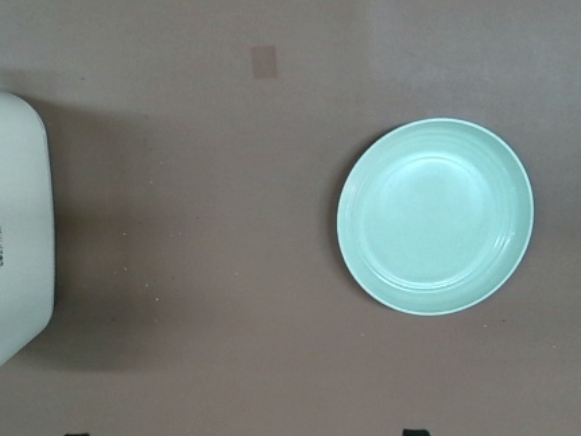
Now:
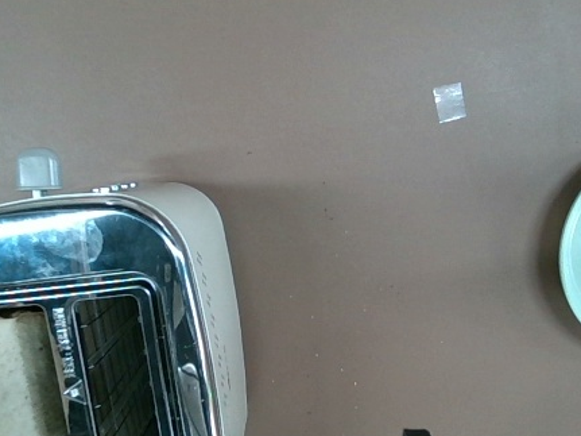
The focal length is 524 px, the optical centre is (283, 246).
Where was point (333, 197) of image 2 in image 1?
[153, 130]
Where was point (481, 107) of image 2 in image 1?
[291, 71]
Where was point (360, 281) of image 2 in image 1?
[170, 209]
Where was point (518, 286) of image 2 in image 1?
[308, 235]
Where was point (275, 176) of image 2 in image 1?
[103, 103]
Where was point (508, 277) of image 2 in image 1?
[301, 225]
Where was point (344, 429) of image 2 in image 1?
[144, 339]
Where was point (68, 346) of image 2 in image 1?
out of view
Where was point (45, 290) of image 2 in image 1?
out of view
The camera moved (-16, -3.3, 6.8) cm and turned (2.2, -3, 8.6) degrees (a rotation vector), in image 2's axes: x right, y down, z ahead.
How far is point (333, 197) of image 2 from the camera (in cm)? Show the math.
In image 1: (153, 130)
Lens distortion: small
Corrected for the turn = (153, 130) rotated by (-2.2, 3, -8.6) degrees = (168, 170)
Parallax in x = 168 - 333 = -165 px
Pixels from centre = 168 - 283 = -115 px
Depth = (focal length * move right - pixels from centre * move ahead) / parallax = (524 * (-16) - (-115) * 6.8) / (-165) = (-8384 - (-782)) / (-165) = -7602 / (-165) = 46.1 cm
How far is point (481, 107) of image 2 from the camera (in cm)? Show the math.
In image 1: (291, 71)
Lens distortion: small
Corrected for the turn = (291, 71) rotated by (-2.2, 3, -8.6) degrees = (294, 92)
Parallax in x = 294 - 481 = -187 px
Pixels from centre = 294 - 283 = 11 px
Depth = (focal length * move right - pixels from centre * move ahead) / parallax = (524 * (-16) - 11 * 6.8) / (-187) = (-8384 - 74.8) / (-187) = -8458.8 / (-187) = 45.2 cm
